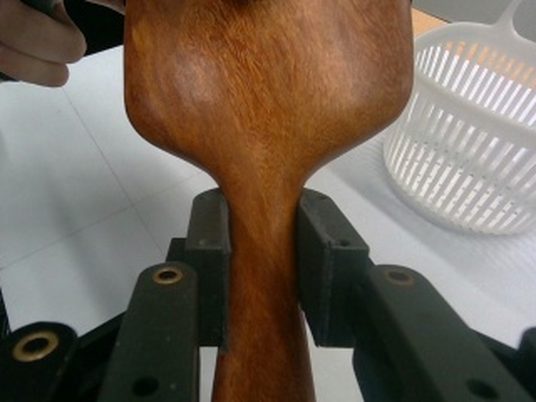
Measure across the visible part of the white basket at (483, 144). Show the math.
True size ≈ 15.1 cm
Edge pixels: (482, 25), (482, 231)
Size in the image = 231 − 25 = 206 px
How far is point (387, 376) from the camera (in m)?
0.057
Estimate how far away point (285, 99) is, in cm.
8.3
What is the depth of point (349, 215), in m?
0.277
